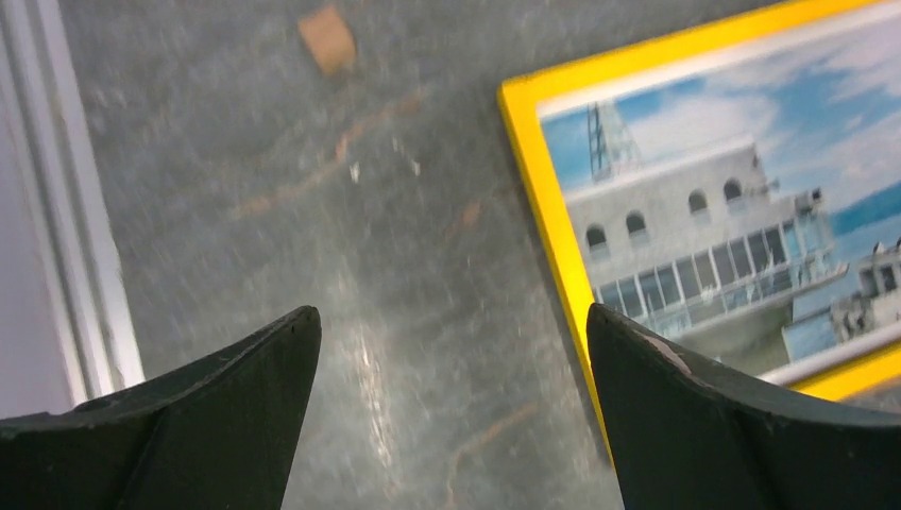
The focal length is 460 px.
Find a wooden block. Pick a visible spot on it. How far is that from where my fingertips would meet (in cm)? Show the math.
Where the fingertips would meet: pixel (451, 314), depth ≈ 14.9 cm
Wooden block: pixel (323, 29), depth ≈ 32.6 cm
Ahead = object depth - fingertip depth = 32.6 - 14.9 = 17.7 cm
Right of the fingertips ≈ -9.4 cm
Down from the fingertips ≈ -18.1 cm
Total distance = sqrt(ahead^2 + right^2 + down^2) = sqrt(17.7^2 + (-9.4)^2 + (-18.1)^2) = 27.0 cm
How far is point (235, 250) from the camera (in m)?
0.349
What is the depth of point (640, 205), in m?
0.384
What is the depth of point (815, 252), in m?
0.407
